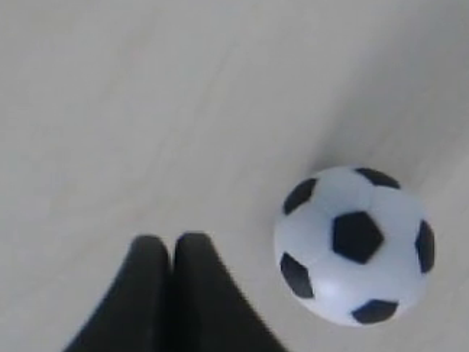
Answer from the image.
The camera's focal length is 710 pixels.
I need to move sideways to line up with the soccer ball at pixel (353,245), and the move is 0.04 m to the right.
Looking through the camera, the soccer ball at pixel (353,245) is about 0.15 m away.
